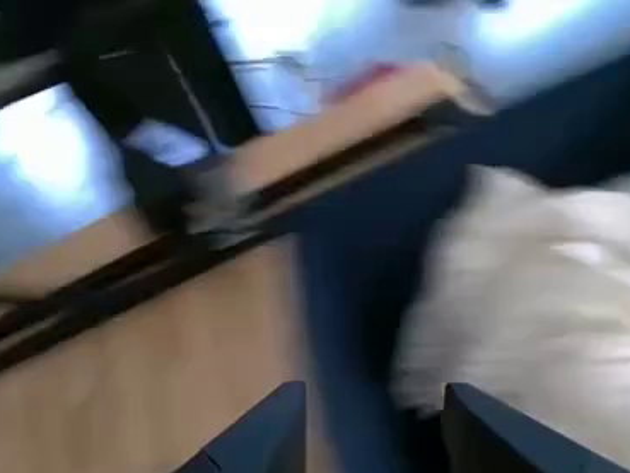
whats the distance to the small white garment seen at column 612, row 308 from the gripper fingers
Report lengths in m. 0.199
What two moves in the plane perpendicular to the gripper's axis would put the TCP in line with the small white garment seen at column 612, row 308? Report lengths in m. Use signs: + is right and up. 0.125, -0.036
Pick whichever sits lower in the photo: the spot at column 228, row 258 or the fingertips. the fingertips
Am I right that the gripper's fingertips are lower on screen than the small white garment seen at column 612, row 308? yes
